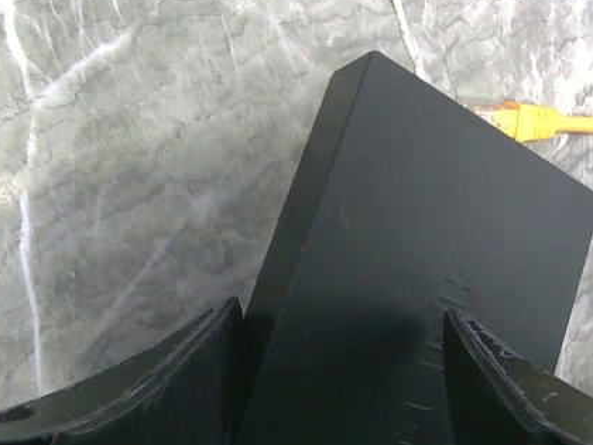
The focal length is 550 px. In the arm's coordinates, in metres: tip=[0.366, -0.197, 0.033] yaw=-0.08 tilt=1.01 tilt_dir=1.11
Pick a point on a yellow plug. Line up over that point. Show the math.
Yellow plug: pixel (524, 123)
Going straight down, the gripper lands at: (344, 320)
Offset right in the picture ≈ 0.078 m
Offset up in the picture ≈ 0.067 m
Picture right, in the arm's axes = (cos(yaw), sin(yaw)) = (cos(-0.08), sin(-0.08)) = (0.997, -0.080)
Picture up, in the arm's axes = (-sin(yaw), cos(yaw)) = (0.080, 0.997)
Move = offset right · picture right + offset up · picture up = 0.078 · (0.997, -0.080) + 0.067 · (0.080, 0.997) = (0.083, 0.061) m
Target = tip + move = (0.366, -0.197) + (0.083, 0.061) = (0.449, -0.136) m
Distance to move = √(0.083² + 0.061²) = 0.103 m
Lined up already (within 0.02 m)? 0.103 ≥ 0.02, so no
